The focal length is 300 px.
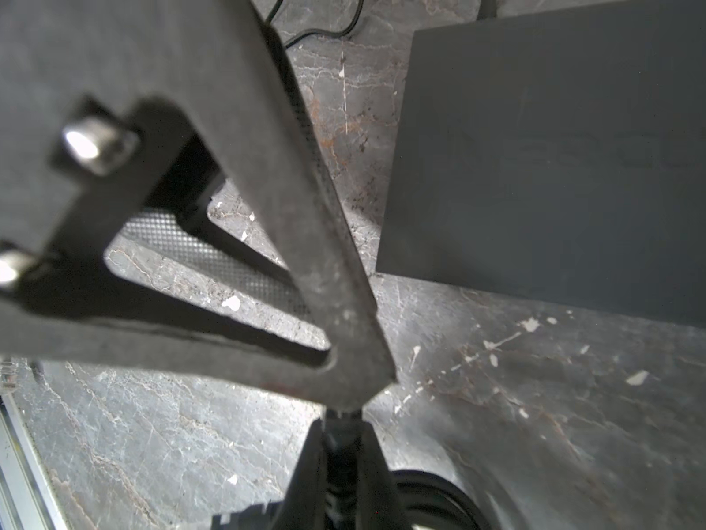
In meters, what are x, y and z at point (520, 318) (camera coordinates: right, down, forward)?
(0.070, 0.021, 0.126)

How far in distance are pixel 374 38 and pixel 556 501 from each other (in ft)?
0.723

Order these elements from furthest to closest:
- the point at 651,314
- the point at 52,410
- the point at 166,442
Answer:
the point at 52,410 → the point at 166,442 → the point at 651,314

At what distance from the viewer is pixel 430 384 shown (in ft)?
0.441

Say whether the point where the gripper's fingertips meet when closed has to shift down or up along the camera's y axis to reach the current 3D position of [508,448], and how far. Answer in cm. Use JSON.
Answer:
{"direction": "down", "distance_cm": 1.9}

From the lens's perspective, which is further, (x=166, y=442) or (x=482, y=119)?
(x=166, y=442)

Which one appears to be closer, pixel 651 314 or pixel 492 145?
pixel 651 314

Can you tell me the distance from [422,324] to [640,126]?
10.0 cm

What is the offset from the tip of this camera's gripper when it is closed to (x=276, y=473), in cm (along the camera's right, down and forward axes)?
(-3.6, 5.1, 5.9)

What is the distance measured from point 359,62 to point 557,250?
0.456 feet

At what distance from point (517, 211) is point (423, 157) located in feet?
0.135

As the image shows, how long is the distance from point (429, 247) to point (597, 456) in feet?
0.312

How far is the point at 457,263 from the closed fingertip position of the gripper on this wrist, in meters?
0.070

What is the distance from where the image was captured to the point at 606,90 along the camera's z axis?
0.105m

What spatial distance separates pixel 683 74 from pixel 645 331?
0.081 m

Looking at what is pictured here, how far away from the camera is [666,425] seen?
0.108 meters

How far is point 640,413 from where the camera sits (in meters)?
0.110

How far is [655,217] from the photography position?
9.6cm

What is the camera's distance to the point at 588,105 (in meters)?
0.106

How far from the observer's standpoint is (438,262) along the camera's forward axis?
116 mm

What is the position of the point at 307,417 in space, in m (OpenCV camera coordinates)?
(-0.024, 0.073, 0.152)

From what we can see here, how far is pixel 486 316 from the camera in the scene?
0.130 metres

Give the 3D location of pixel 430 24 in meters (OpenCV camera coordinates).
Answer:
(0.041, -0.118, 0.157)

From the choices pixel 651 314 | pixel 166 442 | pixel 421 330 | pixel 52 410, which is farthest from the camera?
pixel 52 410

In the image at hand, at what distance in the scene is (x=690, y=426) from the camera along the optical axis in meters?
0.105

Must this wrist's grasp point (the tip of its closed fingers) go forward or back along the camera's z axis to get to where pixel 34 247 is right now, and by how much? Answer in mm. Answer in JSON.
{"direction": "back", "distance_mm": 52}

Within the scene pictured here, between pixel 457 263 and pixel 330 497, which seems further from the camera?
pixel 457 263
